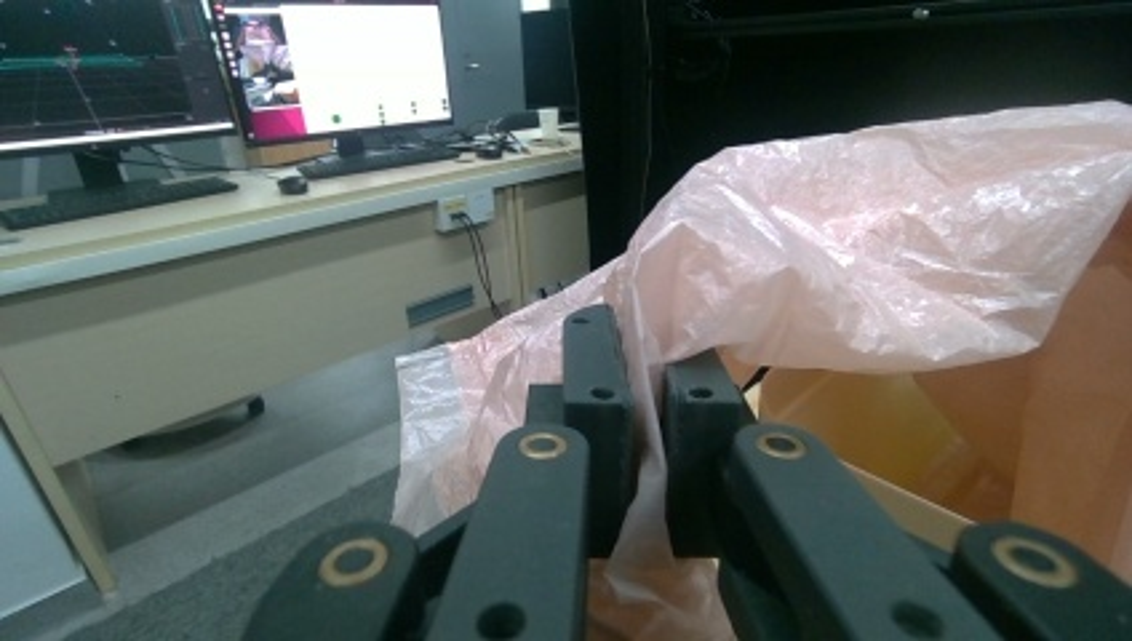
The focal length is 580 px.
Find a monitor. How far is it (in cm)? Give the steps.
Location: (335, 62)
Edge pixels: (230, 77), (447, 77)
Apparent size = 447 - 230 = 217 px
Real size ≈ 59.5 cm
Depth = focal length × real size / apparent size = 580 × 59.5 / 217 = 159.0 cm
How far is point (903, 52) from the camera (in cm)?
109.9
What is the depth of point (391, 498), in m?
1.46
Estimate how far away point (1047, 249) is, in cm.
9.4
